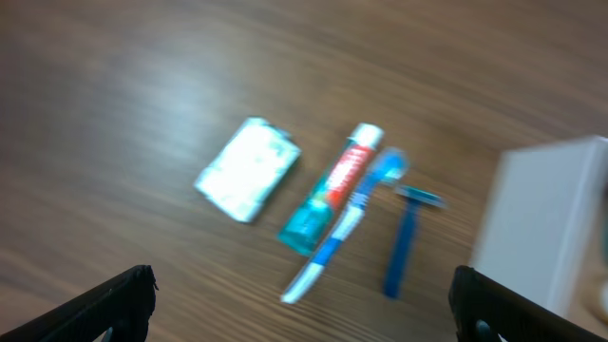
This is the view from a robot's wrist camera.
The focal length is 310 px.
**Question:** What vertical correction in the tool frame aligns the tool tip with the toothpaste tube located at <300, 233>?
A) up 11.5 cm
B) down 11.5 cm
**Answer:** B) down 11.5 cm

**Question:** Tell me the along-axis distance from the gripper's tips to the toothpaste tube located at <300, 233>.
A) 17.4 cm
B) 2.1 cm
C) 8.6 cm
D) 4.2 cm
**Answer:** A) 17.4 cm

